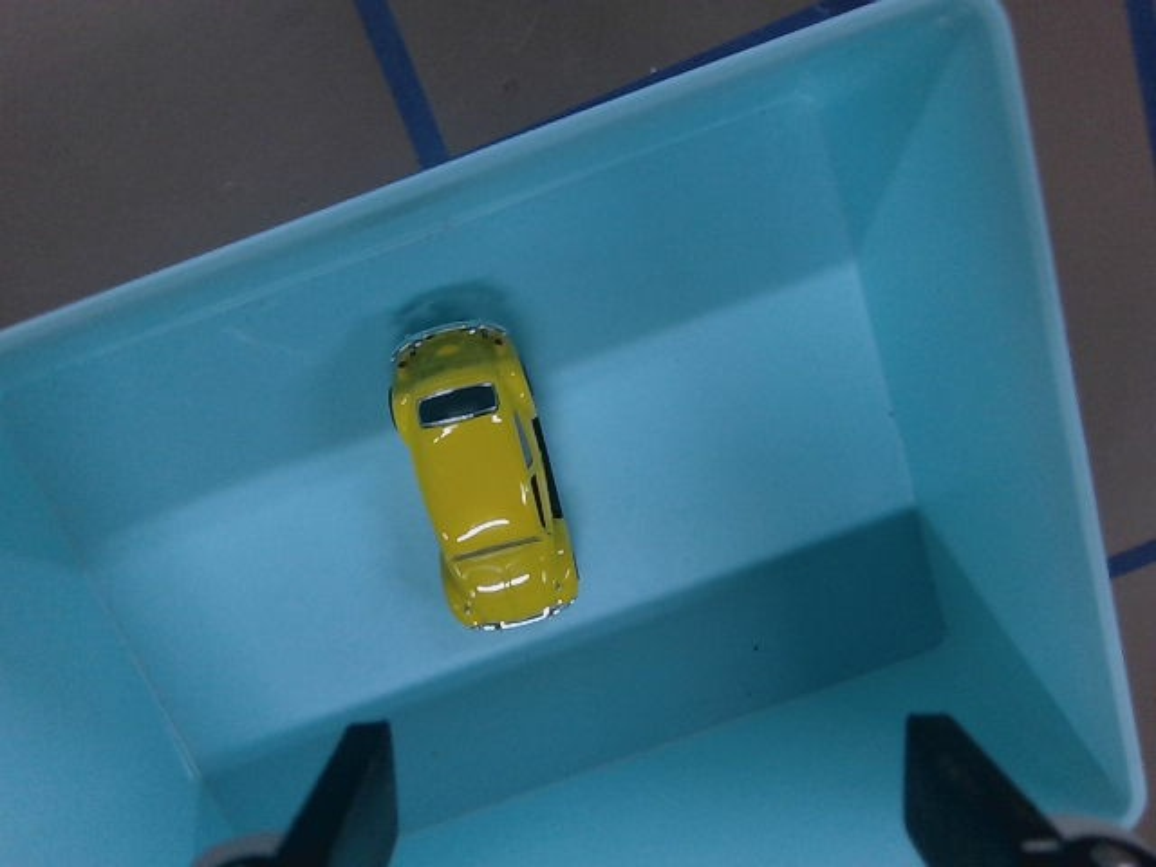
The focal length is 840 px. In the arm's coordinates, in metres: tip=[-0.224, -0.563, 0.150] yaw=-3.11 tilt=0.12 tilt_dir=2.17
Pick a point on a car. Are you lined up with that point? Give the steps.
Car: pixel (463, 410)
Where the gripper would land: (587, 503)
Gap right in the image ≈ -0.041 m
Gap up in the image ≈ 0.042 m
Image right, in the arm's axes = (cos(yaw), sin(yaw)) = (cos(-3.11), sin(-3.11)) = (-1.000, -0.032)
Image up, in the arm's axes = (-sin(yaw), cos(yaw)) = (0.032, -1.000)
Move = gap right * image right + gap up * image up = -0.041 * (-1.000, -0.032) + 0.042 * (0.032, -1.000) = (0.042, -0.041) m
Target = tip + move = (-0.224, -0.563) + (0.042, -0.041) = (-0.182, -0.604) m
Length of the move = sqrt(0.042^2 + (-0.041)^2) = 0.059 m
Lined up (within 0.02 m)? 0.059 >= 0.02, so no
